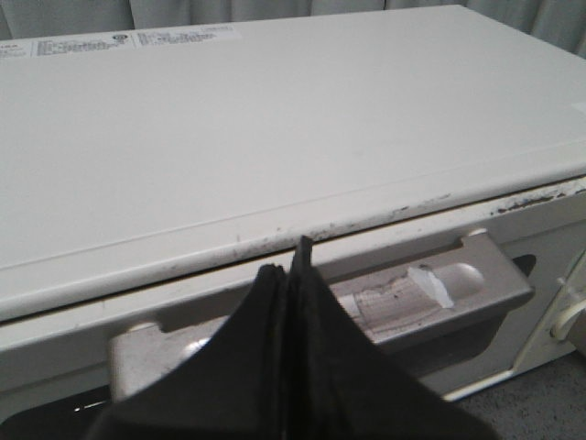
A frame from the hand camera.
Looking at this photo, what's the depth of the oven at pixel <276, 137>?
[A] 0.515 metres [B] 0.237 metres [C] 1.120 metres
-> [B] 0.237 metres
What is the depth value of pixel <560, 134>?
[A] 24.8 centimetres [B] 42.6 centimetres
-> [A] 24.8 centimetres
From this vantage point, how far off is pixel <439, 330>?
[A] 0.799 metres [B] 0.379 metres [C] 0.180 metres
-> [C] 0.180 metres
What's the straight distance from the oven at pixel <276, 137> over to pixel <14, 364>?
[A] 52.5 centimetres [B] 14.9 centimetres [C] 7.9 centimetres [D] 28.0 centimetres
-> [B] 14.9 centimetres
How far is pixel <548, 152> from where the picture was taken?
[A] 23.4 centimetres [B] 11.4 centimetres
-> [A] 23.4 centimetres
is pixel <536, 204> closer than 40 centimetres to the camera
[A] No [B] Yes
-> [B] Yes
